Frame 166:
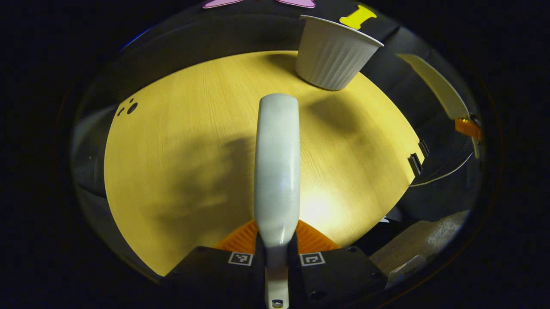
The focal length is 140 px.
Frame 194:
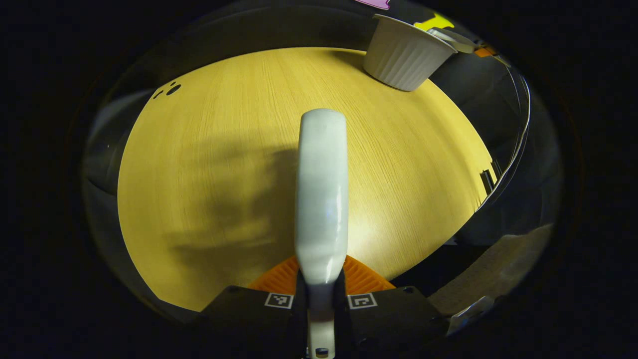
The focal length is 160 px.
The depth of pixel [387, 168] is 23.1 centimetres.
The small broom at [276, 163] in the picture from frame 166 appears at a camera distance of 10.6 centimetres.
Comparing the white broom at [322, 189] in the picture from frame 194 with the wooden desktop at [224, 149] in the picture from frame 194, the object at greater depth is the wooden desktop.
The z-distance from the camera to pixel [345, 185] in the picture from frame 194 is 11.0 centimetres.
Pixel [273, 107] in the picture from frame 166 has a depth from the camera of 11.9 centimetres.
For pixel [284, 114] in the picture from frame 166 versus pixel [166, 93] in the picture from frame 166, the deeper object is pixel [166, 93] in the picture from frame 166.
